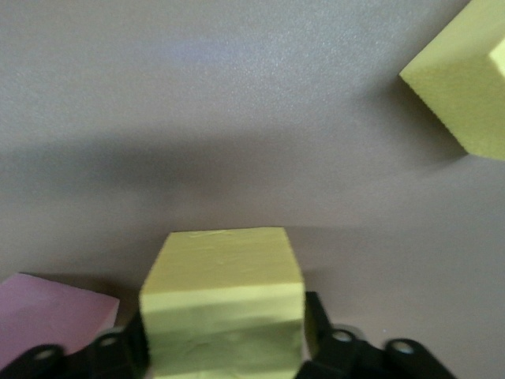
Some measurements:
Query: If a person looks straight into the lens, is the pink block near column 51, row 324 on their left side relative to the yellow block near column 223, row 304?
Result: No
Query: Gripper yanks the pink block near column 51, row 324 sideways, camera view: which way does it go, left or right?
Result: Right
